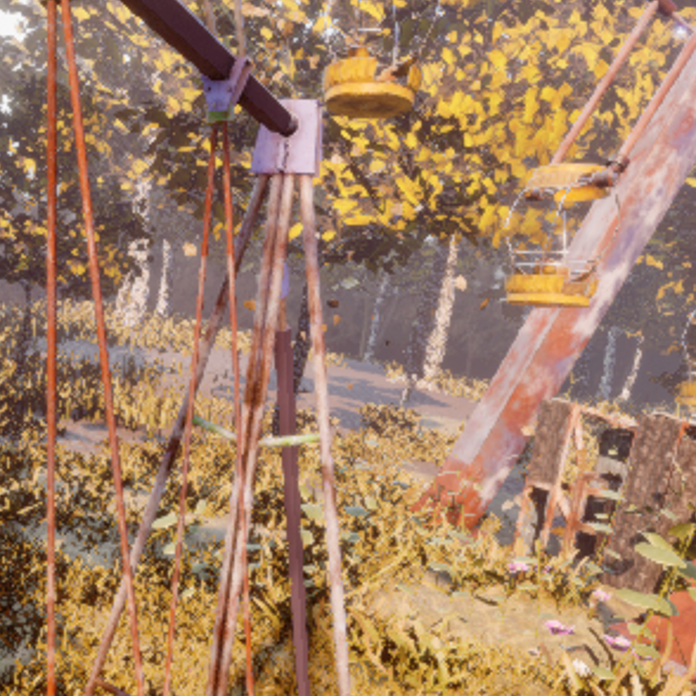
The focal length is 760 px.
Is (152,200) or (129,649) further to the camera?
(152,200)

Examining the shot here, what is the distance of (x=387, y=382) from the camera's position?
180ft

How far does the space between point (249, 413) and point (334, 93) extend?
11015 mm

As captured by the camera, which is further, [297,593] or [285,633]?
[285,633]

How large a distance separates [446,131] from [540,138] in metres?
3.42

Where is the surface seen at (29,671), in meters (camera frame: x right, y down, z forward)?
(-4.44, 4.52, 9.45)

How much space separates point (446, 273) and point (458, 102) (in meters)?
37.7

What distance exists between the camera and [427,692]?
8851 millimetres

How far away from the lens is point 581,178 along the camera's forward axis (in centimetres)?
1669

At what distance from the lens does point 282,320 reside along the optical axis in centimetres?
534

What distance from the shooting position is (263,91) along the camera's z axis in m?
4.41

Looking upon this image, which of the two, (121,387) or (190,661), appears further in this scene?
(121,387)

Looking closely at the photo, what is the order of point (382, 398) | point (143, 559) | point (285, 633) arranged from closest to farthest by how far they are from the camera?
point (285, 633) < point (143, 559) < point (382, 398)

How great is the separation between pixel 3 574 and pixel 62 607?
149 centimetres

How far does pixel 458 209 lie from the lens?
27937 mm

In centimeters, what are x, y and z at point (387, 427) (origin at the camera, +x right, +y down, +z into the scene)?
(155, 366, 3416)

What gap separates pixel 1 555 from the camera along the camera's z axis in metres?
12.6

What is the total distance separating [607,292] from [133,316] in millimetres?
47236

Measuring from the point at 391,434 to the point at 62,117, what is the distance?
18.1 metres

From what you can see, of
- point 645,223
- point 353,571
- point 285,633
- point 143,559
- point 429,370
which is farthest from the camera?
point 429,370

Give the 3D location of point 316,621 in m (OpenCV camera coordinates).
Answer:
(-0.43, 3.90, 10.43)

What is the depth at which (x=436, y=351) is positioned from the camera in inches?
2337

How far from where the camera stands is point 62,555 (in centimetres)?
1335
